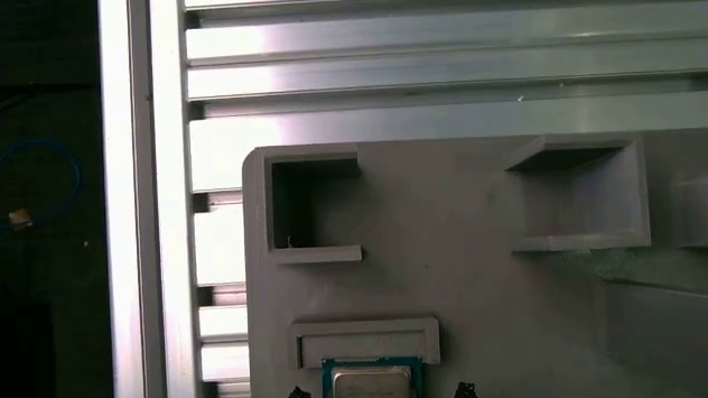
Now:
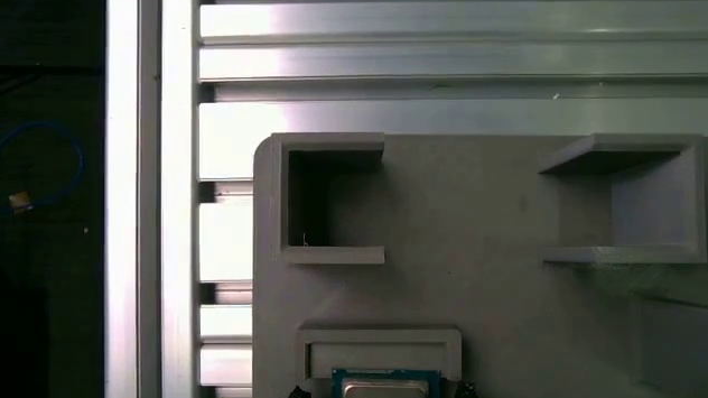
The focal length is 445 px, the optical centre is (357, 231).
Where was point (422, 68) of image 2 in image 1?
[394, 79]
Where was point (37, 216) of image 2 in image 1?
[37, 232]
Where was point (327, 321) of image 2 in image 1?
[316, 316]
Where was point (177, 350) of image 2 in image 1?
[180, 350]
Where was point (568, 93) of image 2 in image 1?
[532, 95]
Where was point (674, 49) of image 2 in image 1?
[626, 51]
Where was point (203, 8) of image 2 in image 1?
[189, 32]
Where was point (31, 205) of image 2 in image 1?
[31, 222]
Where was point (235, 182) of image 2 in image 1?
[227, 192]
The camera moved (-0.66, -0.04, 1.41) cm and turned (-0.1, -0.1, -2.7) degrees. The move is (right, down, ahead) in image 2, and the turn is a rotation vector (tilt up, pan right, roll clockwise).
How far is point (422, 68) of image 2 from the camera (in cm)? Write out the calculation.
Match in image 1: (394, 79)
Lens distortion: small
Without the rotation = (394, 79) rotated by (0.1, 0.1, 2.7) degrees = (402, 80)
Disparity in x = 402 - 422 = -20 px
Pixels from centre = 402 - 357 = 45 px
Depth = (focal length · move right - pixels from centre · move ahead) / disparity = (445 · (-0.66) - 45 · 1.41) / (-20) = (-293.7 - 63.45) / (-20) = -357.15 / (-20) = 17.9 cm
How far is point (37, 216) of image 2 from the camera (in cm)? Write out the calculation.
Match in image 1: (37, 232)
Lens distortion: small
Without the rotation = (37, 232) rotated by (0.1, 0.1, 2.7) degrees = (38, 216)
Disparity in x = 38 - 37 = 1 px, too small to triangulate
Depth ≈ 102.8 cm
